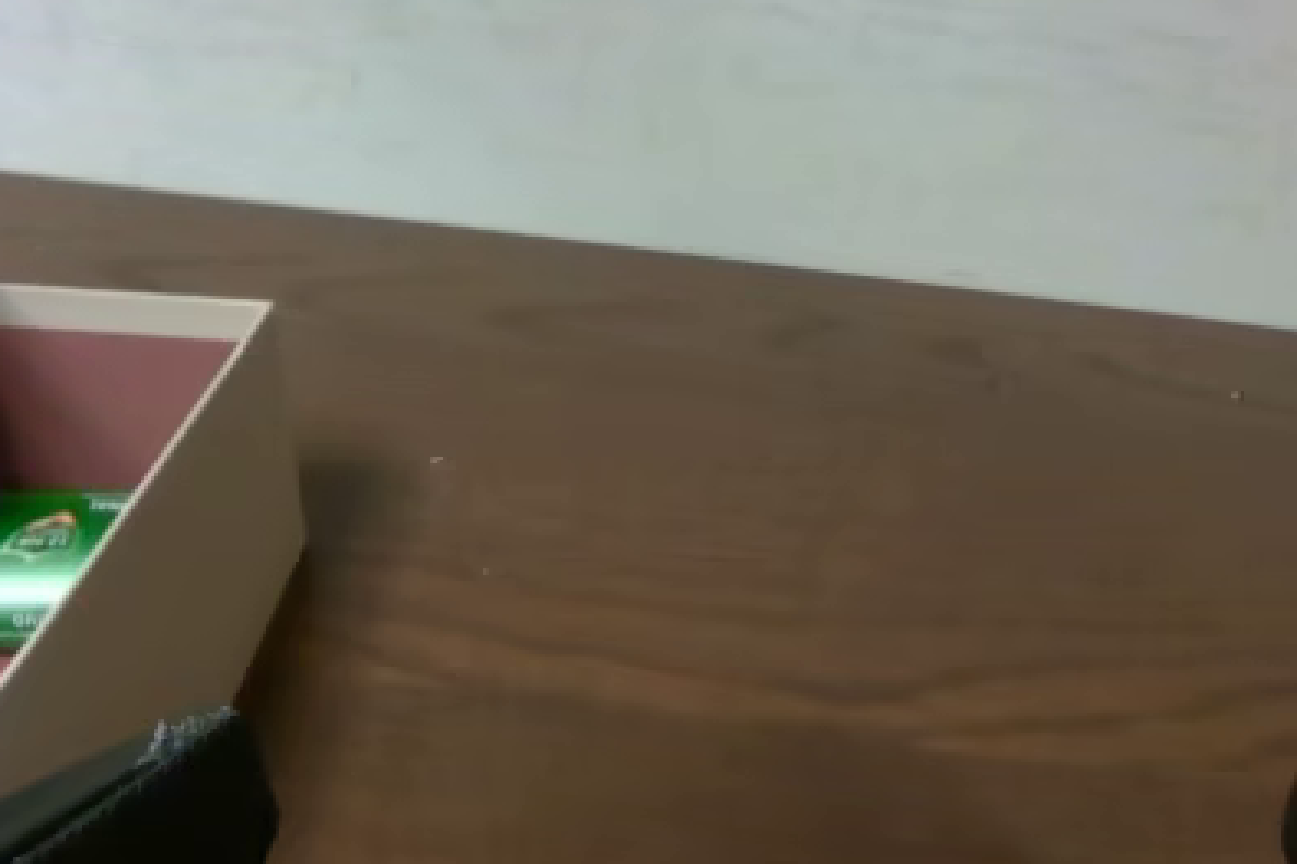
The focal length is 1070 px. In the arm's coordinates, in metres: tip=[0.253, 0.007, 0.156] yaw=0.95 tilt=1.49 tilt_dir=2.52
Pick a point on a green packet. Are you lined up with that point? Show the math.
Green packet: at (18, 566)
Where the gripper would land, going straight down: below the image
Offset right in the image: about -0.208 m
Offset up in the image: about 0.174 m
Image right, in the arm's axes = (cos(yaw), sin(yaw)) = (cos(0.95), sin(0.95)) = (0.582, 0.813)
Image up, in the arm's axes = (-sin(yaw), cos(yaw)) = (-0.813, 0.582)
Move = offset right * image right + offset up * image up = -0.208 * (0.582, 0.813) + 0.174 * (-0.813, 0.582) = (-0.263, -0.068) m
Target = tip + move = (0.253, 0.007) + (-0.263, -0.068) = (-0.010, -0.061) m
Length of the move = sqrt((-0.263)^2 + (-0.068)^2) = 0.272 m
Lined up (within 0.02 m)? 0.272 >= 0.02, so no
